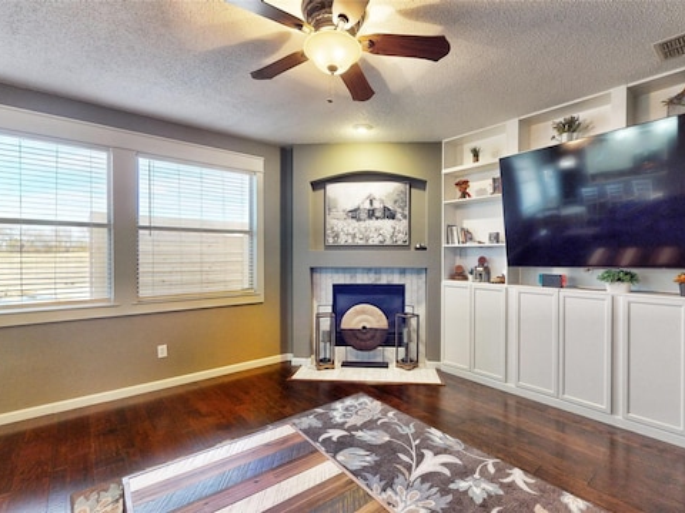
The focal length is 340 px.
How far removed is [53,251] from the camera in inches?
121

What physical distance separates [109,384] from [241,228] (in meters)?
1.93

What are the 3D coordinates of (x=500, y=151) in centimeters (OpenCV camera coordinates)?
(170, -112, 352)

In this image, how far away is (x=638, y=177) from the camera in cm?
224

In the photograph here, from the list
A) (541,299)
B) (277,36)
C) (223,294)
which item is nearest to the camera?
(277,36)

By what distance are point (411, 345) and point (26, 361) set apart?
11.5 feet

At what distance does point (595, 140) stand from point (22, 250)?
179 inches

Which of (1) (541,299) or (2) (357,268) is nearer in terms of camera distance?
(1) (541,299)

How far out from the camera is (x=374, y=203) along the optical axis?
13.3 ft

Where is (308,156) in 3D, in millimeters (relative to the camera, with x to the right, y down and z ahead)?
(-372, -1192, 4078)

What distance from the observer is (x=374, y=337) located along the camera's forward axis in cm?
378

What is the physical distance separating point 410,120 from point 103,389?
3.72m

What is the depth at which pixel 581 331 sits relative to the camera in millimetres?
2674

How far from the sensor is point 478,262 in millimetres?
3632

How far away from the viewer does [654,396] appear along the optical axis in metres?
2.27

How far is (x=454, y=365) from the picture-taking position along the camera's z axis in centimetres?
367

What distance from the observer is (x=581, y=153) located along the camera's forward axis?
2.51 m

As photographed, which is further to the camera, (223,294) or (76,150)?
(223,294)

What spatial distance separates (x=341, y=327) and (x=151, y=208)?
90.1 inches

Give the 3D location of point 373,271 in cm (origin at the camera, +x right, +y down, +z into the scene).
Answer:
(40, 18, 416)

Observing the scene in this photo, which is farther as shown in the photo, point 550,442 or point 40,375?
point 40,375

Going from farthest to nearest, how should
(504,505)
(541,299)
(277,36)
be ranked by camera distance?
(541,299) → (277,36) → (504,505)

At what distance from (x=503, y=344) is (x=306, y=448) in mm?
2207
